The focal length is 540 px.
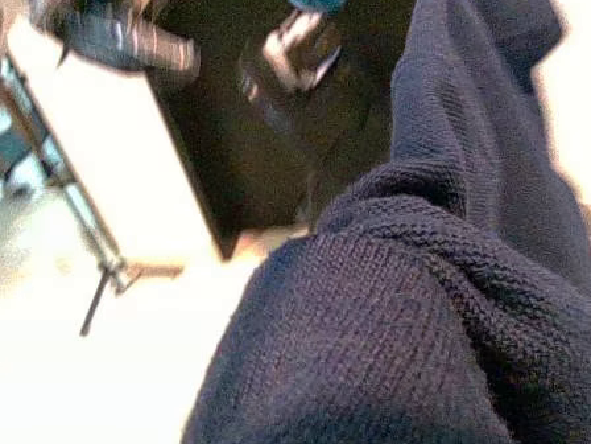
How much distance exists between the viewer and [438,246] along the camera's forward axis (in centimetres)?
6.9

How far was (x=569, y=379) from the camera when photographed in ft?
0.214

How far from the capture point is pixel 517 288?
6.5 centimetres

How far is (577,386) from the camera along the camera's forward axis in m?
0.065

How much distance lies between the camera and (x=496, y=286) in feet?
0.212

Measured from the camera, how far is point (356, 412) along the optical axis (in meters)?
0.070
